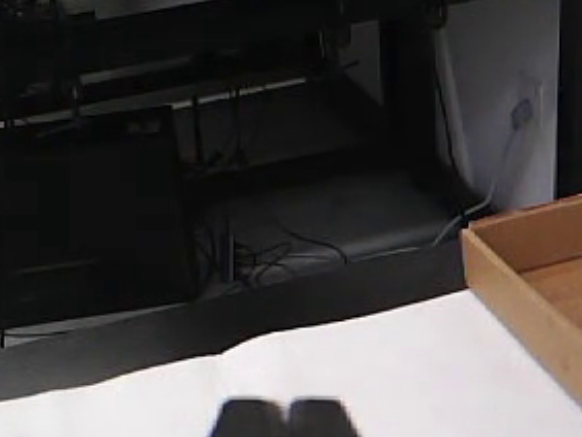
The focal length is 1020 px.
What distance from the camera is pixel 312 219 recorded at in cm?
229.3

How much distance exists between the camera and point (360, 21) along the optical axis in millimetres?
1402

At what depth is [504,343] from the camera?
0.563 m

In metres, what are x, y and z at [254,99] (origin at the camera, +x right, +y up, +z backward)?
(-0.103, 0.340, -2.897)

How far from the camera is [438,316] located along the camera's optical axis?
1.942 feet

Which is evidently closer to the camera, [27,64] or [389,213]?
[27,64]

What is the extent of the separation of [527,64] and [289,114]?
1.097 m

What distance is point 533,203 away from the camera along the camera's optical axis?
1.862m

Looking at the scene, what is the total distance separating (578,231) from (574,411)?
0.496 ft

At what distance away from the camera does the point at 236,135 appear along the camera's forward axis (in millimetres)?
2656

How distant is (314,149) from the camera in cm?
252.9

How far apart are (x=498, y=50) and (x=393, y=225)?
0.515 meters

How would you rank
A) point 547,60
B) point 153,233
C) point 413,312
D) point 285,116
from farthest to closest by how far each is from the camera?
point 285,116 → point 153,233 → point 547,60 → point 413,312

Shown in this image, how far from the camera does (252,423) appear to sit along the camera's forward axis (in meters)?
0.108

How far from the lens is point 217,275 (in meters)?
2.099

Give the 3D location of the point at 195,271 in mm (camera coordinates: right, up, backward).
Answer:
(-191, -105, -2018)

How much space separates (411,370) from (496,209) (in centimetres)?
154.2

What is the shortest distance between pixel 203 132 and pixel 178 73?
171 millimetres

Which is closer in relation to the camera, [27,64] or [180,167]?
[27,64]

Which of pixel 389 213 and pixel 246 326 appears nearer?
pixel 246 326

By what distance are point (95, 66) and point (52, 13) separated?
3.41 inches

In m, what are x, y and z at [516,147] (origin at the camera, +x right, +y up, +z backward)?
(0.414, 0.131, -1.874)

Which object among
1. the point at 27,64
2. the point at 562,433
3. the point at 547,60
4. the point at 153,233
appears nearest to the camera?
the point at 562,433
